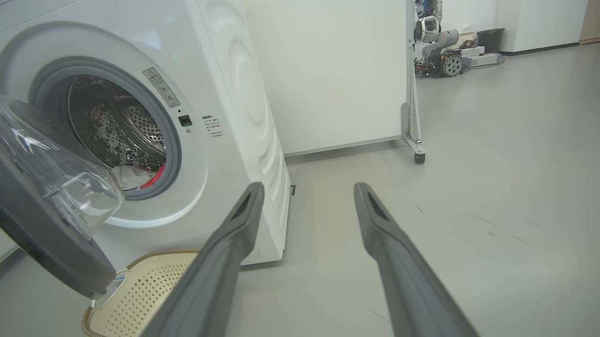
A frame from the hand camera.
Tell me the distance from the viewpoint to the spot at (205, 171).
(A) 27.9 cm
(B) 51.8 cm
(B)
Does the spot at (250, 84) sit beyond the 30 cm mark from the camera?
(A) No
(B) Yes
(B)
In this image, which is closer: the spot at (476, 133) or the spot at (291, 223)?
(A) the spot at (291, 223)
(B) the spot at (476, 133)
(A)
